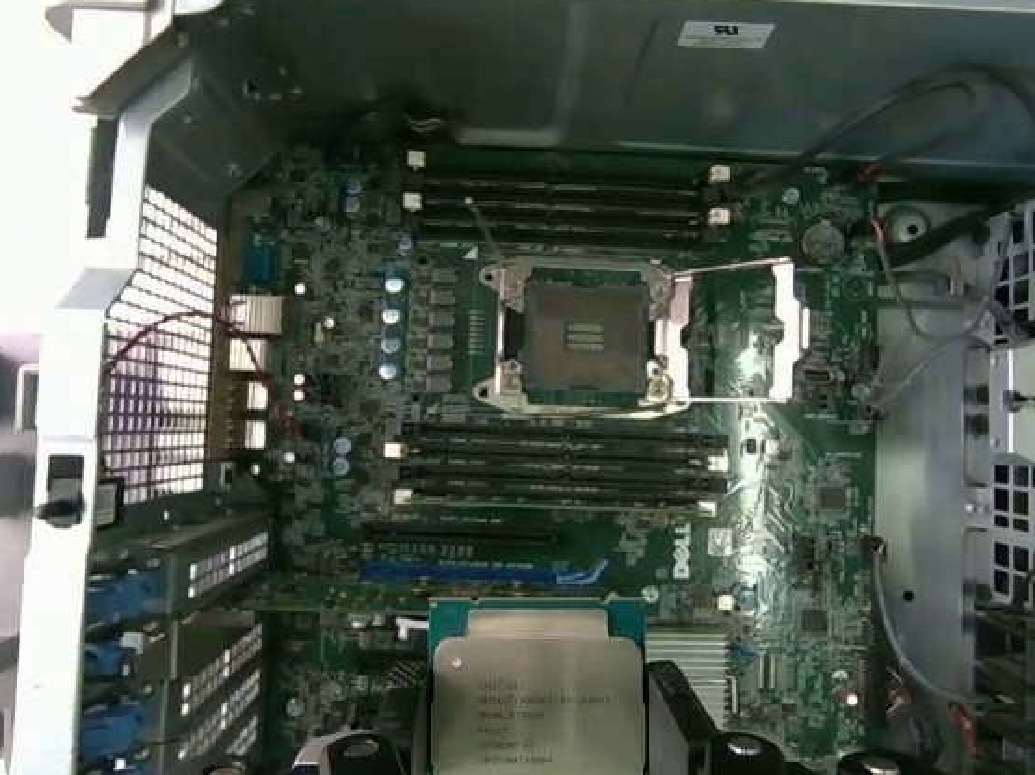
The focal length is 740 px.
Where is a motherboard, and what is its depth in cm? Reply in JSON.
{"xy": [571, 374], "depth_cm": 35.0}
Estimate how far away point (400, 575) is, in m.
0.337
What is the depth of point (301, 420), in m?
0.346
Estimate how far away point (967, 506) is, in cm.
36.6
